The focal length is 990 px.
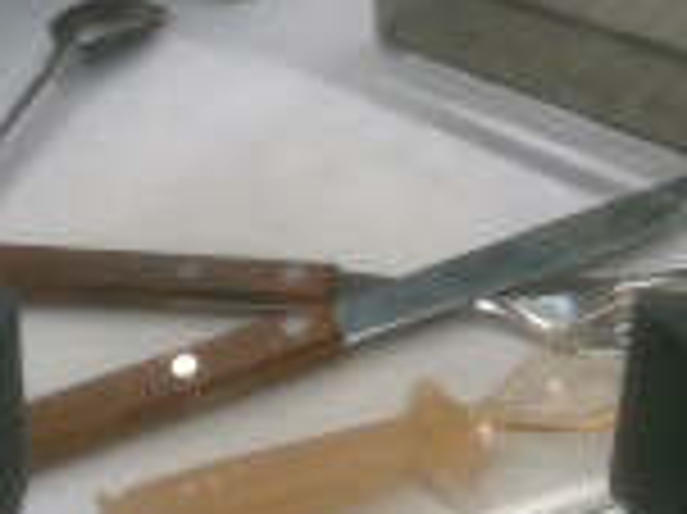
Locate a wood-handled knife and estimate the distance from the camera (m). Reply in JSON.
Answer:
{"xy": [493, 252], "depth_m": 0.248}

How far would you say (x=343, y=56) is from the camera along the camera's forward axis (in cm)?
32.7

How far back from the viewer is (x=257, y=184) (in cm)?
28.6

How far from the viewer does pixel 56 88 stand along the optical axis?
0.331 meters

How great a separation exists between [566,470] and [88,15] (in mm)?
226

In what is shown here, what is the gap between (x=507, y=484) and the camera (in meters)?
0.210

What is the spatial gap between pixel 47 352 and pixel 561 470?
128 millimetres

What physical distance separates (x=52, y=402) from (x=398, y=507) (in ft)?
0.268

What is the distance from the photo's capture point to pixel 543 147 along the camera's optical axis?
11.27 inches

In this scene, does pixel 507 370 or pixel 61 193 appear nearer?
pixel 507 370

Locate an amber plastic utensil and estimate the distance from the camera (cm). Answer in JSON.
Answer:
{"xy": [293, 484], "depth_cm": 19.8}

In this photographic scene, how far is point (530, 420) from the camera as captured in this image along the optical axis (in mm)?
214

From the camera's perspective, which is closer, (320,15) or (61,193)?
(61,193)

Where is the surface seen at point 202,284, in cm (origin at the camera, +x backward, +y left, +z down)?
(-24.6, 3.6, 0.7)

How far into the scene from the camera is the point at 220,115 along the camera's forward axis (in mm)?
311

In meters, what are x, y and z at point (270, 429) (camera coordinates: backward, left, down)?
(-0.225, 0.017, 0.040)

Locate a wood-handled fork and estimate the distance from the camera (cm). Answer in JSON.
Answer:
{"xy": [156, 279], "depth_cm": 24.8}

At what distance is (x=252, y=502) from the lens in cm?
19.5

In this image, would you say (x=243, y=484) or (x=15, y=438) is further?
(x=243, y=484)

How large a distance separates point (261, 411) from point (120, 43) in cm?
17.2
